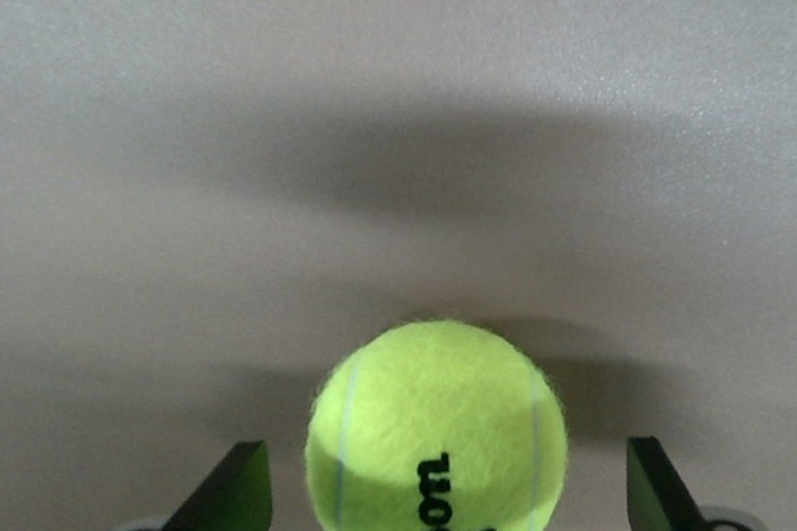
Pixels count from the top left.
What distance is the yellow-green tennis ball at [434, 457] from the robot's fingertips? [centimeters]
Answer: 3.3 cm
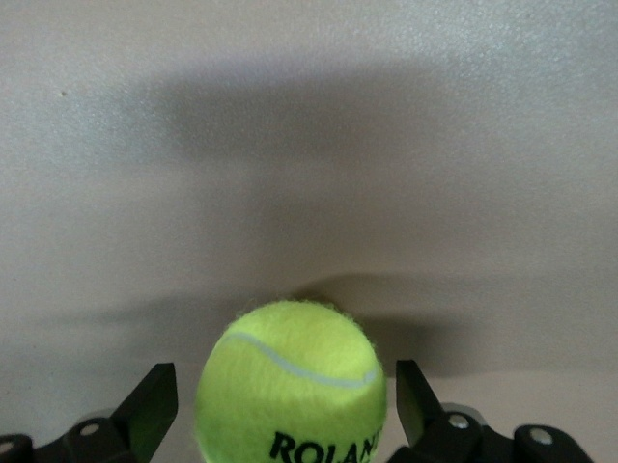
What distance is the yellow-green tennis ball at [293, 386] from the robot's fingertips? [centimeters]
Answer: 5.6 cm
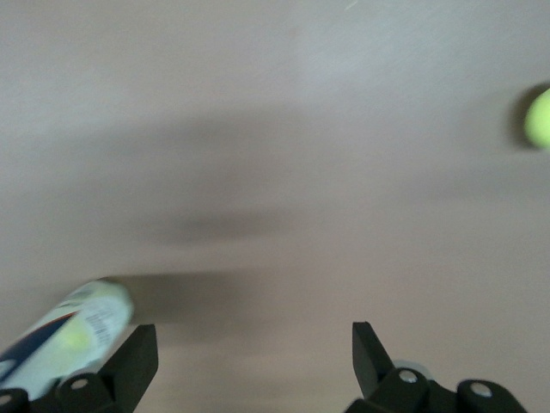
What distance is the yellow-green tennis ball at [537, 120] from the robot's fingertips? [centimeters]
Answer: 34.2 cm
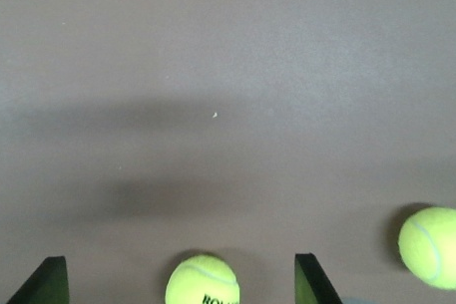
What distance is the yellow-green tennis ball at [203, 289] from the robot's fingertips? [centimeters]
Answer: 18.2 cm
